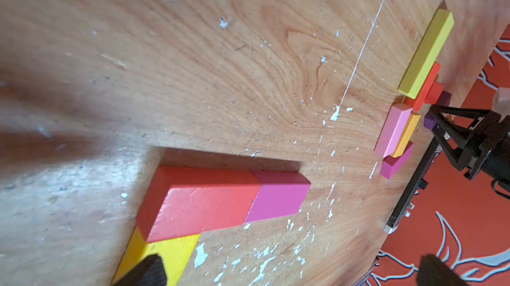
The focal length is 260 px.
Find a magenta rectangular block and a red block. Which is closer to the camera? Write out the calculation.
Magenta rectangular block: at (399, 111), depth ≈ 29.3 cm
Red block: at (196, 201), depth ≈ 12.8 cm
Comparison: 12.8 < 29.3
Closer: red block
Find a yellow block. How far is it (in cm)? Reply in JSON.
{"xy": [441, 24], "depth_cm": 27.0}
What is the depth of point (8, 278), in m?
0.097
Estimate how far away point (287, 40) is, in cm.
14.5
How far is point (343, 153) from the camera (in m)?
0.263
